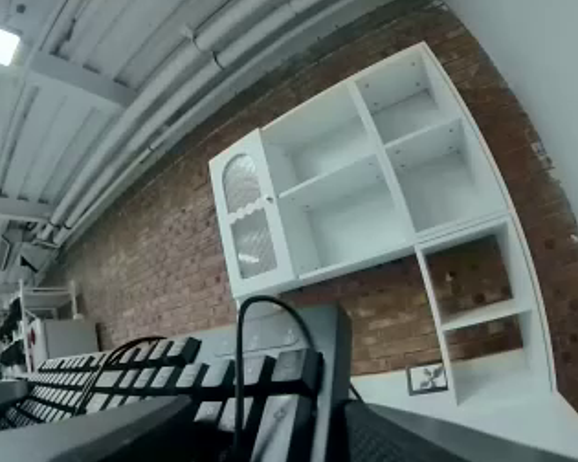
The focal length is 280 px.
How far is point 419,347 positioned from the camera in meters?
0.981

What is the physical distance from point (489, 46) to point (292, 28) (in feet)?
3.126

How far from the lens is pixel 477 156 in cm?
75.4

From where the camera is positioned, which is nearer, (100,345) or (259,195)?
(259,195)

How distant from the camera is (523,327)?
2.301 feet

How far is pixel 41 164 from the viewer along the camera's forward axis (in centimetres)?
206.6

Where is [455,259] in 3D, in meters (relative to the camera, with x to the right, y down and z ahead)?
(0.641, 0.097, 0.974)

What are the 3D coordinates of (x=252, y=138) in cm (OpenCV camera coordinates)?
(-15.1, -39.1, 114.2)

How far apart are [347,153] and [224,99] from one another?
102.4 centimetres

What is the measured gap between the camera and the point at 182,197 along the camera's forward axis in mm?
1829

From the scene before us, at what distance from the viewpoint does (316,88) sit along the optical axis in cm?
140.3

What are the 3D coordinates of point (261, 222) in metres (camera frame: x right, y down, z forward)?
(-0.106, -0.033, 1.063)

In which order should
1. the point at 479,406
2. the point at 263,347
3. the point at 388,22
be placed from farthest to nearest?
the point at 388,22
the point at 479,406
the point at 263,347

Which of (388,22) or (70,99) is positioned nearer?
(388,22)

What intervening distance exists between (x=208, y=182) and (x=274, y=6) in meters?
1.070

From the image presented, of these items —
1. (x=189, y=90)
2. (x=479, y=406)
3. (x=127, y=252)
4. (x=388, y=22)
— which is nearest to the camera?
(x=479, y=406)

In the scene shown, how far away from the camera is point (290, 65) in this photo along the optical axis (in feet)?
4.981

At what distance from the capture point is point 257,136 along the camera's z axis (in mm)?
1126

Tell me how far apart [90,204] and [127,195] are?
1.367 feet

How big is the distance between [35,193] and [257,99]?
269.7cm

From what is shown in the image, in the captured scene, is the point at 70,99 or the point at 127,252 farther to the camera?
the point at 127,252

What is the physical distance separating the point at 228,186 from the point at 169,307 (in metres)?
1.077

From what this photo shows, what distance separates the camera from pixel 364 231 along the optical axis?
3.615 feet
